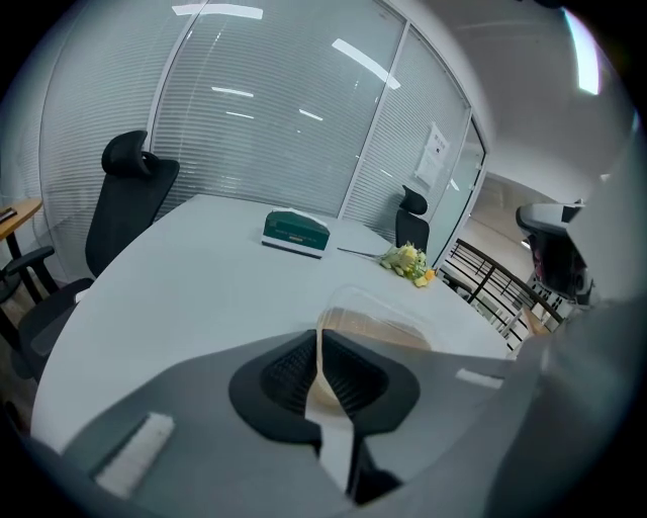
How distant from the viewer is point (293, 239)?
0.359 m

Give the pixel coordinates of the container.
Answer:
(389, 323)

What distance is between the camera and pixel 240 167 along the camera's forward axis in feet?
1.995

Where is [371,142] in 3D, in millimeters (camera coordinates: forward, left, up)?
(760, -308, 682)

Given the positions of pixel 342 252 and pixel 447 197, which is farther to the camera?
pixel 447 197

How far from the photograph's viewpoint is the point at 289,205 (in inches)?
31.73

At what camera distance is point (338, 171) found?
31.42 inches

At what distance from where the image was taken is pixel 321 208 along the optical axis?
890 mm

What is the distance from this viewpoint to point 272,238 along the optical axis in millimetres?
352

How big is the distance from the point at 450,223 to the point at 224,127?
8.060 ft

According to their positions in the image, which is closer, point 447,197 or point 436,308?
point 436,308

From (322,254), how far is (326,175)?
1.964 feet

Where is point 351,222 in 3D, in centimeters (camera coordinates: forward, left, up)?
(98.5, -20.8, 22.6)

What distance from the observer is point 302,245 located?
36.9cm

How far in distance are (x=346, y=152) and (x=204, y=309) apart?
924 millimetres

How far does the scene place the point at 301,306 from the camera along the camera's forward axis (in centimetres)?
23.5

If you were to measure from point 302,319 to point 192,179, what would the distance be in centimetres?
79.4

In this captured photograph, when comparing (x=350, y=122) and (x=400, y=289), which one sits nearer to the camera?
(x=400, y=289)
